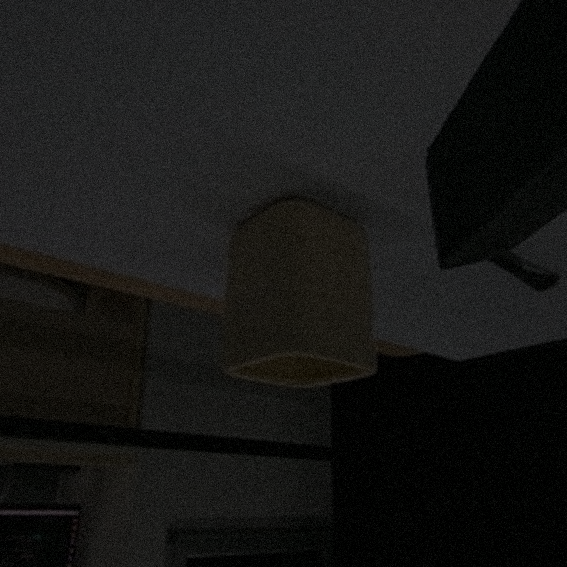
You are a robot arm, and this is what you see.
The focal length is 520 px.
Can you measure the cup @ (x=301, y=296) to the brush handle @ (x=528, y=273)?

238 mm.

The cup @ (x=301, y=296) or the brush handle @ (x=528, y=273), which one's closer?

The cup.

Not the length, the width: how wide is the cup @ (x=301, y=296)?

98 mm.

